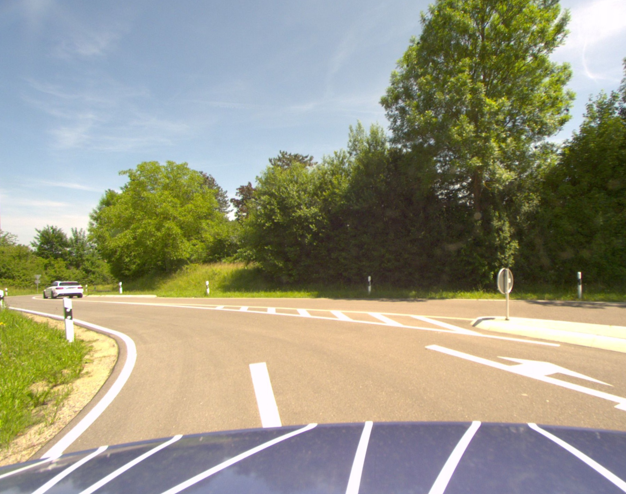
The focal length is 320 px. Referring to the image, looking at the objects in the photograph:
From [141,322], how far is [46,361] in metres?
5.27

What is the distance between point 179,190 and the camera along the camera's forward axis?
3340 cm

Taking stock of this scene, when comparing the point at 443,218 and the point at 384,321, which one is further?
the point at 443,218

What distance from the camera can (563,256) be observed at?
41.1 feet

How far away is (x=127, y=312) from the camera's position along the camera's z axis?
14871mm

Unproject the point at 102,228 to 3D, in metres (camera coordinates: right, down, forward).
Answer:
(-22.09, -1.85, 39.38)

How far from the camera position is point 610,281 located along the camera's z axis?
1155 cm

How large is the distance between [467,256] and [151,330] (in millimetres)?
13999

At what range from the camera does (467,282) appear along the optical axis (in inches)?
602

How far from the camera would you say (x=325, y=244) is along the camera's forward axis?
20.7 metres

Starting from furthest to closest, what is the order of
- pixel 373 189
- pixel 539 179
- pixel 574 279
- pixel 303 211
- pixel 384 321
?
pixel 303 211 > pixel 373 189 > pixel 539 179 > pixel 574 279 > pixel 384 321

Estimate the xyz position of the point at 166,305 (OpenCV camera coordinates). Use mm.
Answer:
(-7108, 2985, 17415)

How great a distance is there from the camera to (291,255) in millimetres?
21729

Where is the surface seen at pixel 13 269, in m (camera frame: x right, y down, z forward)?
(-45.37, 3.70, 58.75)

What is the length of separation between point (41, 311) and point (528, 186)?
81.9 ft

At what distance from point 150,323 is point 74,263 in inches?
2924

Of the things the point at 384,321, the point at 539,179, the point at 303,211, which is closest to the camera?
the point at 384,321

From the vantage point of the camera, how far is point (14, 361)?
6684 millimetres

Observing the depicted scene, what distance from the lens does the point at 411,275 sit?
17.4 metres

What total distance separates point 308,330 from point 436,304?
248 inches

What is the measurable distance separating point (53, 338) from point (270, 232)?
50.7 feet

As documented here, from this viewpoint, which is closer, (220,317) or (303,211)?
(220,317)

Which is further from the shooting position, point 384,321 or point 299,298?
point 299,298
